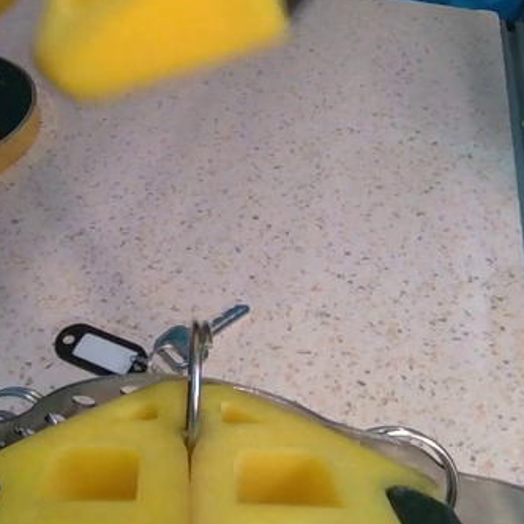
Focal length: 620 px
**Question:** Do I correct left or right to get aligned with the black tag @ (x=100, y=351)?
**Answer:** Pretty sure it's left.

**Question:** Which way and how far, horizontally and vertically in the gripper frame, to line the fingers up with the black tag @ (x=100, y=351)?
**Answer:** Go 0.045 meters left and 0.133 meters down.

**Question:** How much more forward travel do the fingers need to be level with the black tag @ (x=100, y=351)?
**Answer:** 0.165 meters in the pointing direction.

